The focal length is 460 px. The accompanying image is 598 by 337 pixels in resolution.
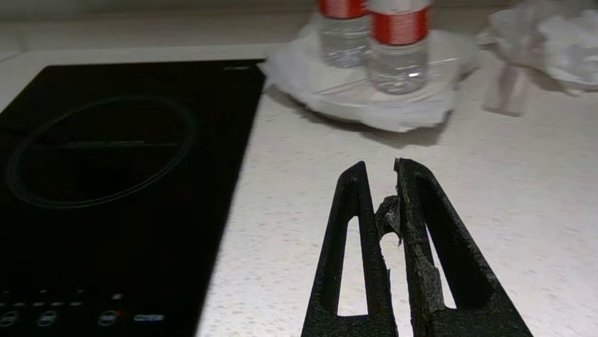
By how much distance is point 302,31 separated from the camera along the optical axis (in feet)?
2.047

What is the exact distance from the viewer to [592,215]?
1.274 feet

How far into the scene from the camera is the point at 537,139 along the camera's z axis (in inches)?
18.63

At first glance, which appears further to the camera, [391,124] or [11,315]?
[391,124]

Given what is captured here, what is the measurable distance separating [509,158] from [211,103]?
1.147ft

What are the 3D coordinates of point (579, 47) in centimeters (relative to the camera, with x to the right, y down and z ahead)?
(33.6, -14.6, 52.0)

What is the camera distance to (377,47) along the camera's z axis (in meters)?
0.482

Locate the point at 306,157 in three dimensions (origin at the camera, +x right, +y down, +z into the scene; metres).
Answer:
(0.008, -0.012, 0.486)

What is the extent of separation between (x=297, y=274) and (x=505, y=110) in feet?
1.021

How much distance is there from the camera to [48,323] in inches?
14.49

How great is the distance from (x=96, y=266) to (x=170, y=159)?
5.47 inches

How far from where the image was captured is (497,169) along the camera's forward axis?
1.465 feet

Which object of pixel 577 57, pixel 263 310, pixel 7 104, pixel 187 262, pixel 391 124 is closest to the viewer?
pixel 263 310

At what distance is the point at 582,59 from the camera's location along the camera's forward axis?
519mm

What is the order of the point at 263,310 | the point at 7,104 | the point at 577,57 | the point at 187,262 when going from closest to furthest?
the point at 263,310 < the point at 187,262 < the point at 577,57 < the point at 7,104

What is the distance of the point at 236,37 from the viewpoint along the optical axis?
0.683 m

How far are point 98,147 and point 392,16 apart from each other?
1.127 feet

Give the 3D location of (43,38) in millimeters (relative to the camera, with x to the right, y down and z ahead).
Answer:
(-375, -191, 736)

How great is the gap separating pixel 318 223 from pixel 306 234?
0.015 metres

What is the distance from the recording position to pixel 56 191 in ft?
1.585

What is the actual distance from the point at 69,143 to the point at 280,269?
11.96 inches

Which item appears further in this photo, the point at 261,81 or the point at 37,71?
the point at 37,71
